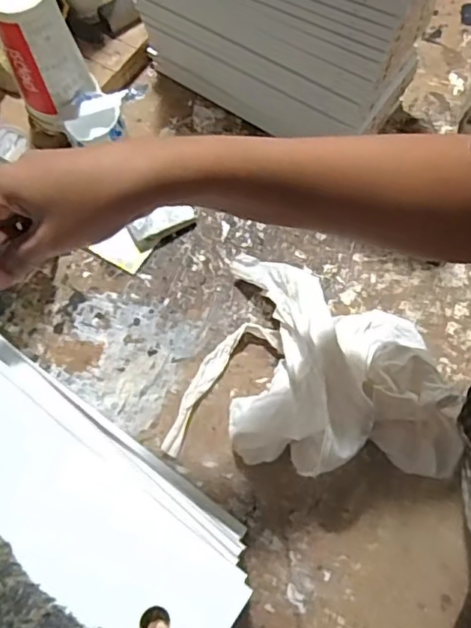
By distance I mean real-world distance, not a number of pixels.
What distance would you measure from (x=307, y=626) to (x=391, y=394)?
0.649ft

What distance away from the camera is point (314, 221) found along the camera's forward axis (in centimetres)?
35.8

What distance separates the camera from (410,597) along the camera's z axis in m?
0.51

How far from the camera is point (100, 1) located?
67.9cm

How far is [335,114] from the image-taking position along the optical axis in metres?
0.57

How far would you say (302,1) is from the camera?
0.48 metres

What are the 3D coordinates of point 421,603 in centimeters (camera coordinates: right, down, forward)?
(15.3, 23.2, 50.9)

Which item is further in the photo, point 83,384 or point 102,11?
point 102,11

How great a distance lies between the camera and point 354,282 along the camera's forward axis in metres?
0.61

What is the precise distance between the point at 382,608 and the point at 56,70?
1.867 ft

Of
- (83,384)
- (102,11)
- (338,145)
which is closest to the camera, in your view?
(338,145)

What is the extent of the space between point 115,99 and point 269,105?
16.8 centimetres

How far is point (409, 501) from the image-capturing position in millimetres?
533

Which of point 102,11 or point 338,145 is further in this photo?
point 102,11

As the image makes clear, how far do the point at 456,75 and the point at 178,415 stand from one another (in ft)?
1.68

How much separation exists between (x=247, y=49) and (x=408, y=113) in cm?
22.2

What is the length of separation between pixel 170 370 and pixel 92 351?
0.08 meters

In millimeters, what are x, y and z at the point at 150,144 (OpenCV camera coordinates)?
(-48, -97, 328)

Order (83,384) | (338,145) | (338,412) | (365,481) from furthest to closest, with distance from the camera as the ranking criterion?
(83,384)
(365,481)
(338,412)
(338,145)

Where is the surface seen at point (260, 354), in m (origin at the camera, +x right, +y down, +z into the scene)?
(0.027, 0.038, 0.599)

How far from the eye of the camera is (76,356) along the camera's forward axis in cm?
61.5

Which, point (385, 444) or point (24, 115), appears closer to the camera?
point (385, 444)

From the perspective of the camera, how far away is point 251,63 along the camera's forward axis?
591 millimetres
